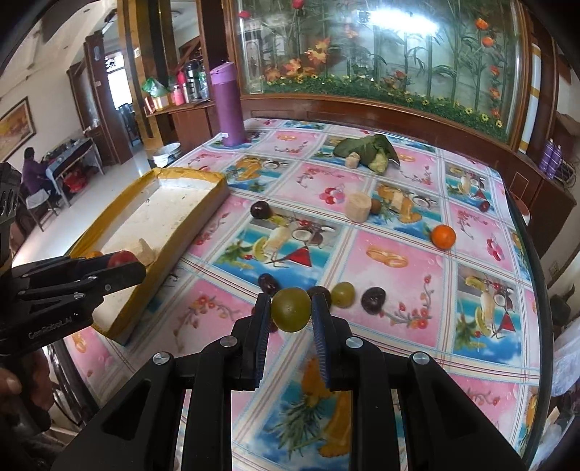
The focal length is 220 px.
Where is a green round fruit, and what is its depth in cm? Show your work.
Location: (290, 303)
Endpoints: (290, 287), (290, 332)
Apparent size = 332 - 287 = 45 px
Physical size ~ 2.6 cm
Distance = focal length * physical size / apparent size = 220 * 2.6 / 45 = 12.7 cm
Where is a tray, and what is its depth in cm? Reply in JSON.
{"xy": [166, 207], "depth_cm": 34.9}
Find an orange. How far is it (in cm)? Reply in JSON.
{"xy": [444, 236], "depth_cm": 23.3}
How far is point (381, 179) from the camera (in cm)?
36.8
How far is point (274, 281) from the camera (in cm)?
22.2
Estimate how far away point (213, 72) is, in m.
0.379
